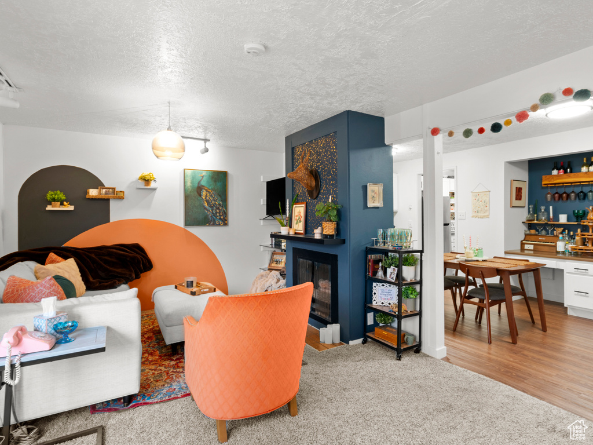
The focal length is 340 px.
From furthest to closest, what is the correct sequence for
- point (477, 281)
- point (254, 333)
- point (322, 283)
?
1. point (477, 281)
2. point (322, 283)
3. point (254, 333)

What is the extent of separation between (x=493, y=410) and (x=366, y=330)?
1.44 meters

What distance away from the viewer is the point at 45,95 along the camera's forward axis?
317 cm

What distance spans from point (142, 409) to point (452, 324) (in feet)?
11.4

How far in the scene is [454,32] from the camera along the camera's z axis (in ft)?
6.78

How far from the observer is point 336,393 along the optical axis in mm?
2533

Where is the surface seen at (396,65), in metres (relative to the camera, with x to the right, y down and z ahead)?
(0.76, -1.18, 2.53)

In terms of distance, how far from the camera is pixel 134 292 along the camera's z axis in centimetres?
261

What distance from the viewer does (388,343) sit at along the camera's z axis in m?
3.34

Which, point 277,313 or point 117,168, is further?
point 117,168

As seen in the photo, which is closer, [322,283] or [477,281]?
[322,283]

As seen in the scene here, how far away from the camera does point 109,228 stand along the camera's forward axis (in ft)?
15.5

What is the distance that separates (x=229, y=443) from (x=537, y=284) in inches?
147

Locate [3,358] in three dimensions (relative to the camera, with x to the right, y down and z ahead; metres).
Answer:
(-1.47, 0.68, 1.69)

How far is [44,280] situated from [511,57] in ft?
12.3

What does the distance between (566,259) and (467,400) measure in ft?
10.8

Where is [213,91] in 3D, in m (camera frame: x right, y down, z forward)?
(-0.76, -1.21, 3.10)

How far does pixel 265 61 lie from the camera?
2475 millimetres

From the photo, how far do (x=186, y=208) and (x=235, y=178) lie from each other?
974 mm

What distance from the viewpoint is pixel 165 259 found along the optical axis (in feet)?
16.7

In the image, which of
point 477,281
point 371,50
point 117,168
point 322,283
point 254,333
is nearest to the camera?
point 254,333

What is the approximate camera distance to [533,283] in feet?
17.7

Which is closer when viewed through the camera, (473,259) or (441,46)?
(441,46)
